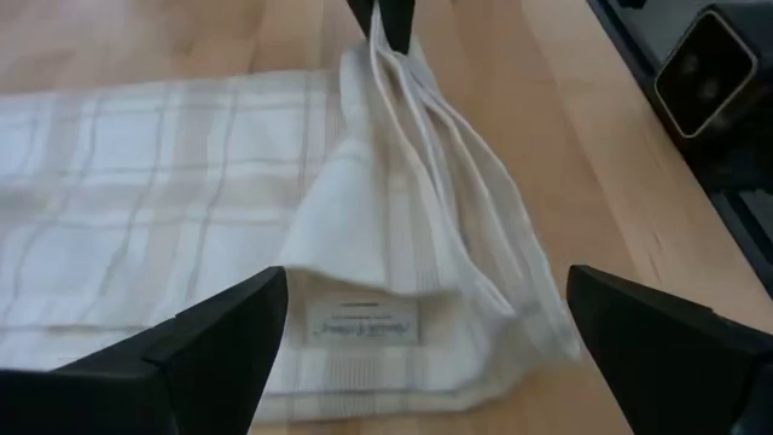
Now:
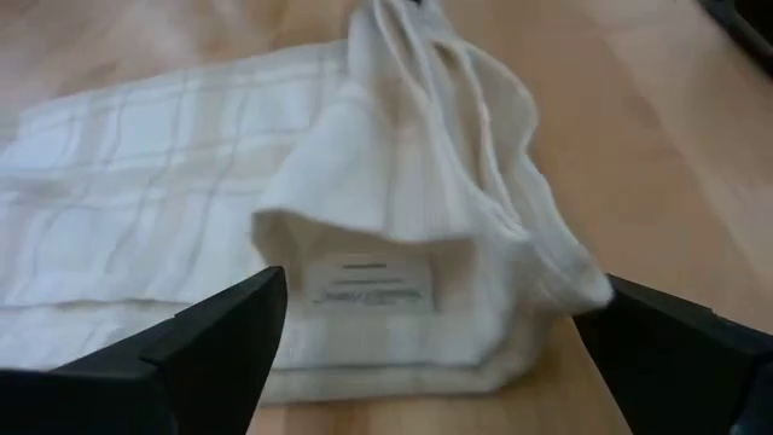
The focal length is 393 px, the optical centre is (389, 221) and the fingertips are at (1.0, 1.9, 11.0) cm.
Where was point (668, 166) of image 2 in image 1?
[600, 220]
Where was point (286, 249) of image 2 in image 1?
[293, 285]
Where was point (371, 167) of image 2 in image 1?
[371, 222]
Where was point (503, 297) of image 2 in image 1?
[485, 343]
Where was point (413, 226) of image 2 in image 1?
[408, 280]
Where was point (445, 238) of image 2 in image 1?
[436, 291]
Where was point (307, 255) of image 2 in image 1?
[309, 292]
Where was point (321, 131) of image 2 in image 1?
[327, 188]
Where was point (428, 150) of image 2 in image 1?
[416, 204]
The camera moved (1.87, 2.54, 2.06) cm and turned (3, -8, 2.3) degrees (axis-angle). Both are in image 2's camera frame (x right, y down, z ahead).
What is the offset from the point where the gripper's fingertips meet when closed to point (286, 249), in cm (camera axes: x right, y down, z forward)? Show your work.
Match in image 1: (293, 285)
Lens distortion: small
Corrected for the turn = (293, 285) rotated by (-3, 8, -2.3) degrees = (352, 307)
Shift in x = 352 - 286 = 66 px
Pixels from centre = 352 - 389 = -37 px
Depth = (focal length * move right - pixels from centre * move ahead) / shift = (393 * 1.87 - (-37) * 2.06) / 66 = (734.91 - (-76.22)) / 66 = 811.13 / 66 = 12.3 cm
Right of the camera = (x - centre x) * depth / focal length = (286 - 389) * 12.3 / 393 = -3.2 cm
Down from the camera = (y - centre y) * depth / focal length = (249 - 221) * 12.3 / 393 = 0.9 cm
From the fingertips = (right, down, depth) - fingertips = (-3.2, 0.9, 12.3) - (1.0, 1.9, 11.0) = (-4.2, -1.0, 1.3) cm
Between the fingers? no
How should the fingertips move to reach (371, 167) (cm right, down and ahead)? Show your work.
Match in image 1: (371, 222)
Lens distortion: small
Corrected for the turn = (371, 222) rotated by (-3, 8, -2.3) degrees = (426, 242)
Shift in y = 242 - 167 = 75 px
Pixels from centre = 242 - 221 = 21 px
Depth = (focal length * move down - pixels from centre * move ahead) / shift = (393 * 2.54 - 21 * 2.06) / 75 = (998.22 - 43.26) / 75 = 954.96 / 75 = 12.7 cm
Right of the camera = (x - centre x) * depth / focal length = (371 - 389) * 12.7 / 393 = -0.6 cm
Down from the camera = (y - centre y) * depth / focal length = (167 - 221) * 12.7 / 393 = -1.7 cm
From the fingertips = (right, down, depth) - fingertips = (-0.6, -1.7, 12.7) - (1.0, 1.9, 11.0) = (-1.6, -3.6, 1.7) cm
Between the fingers? no
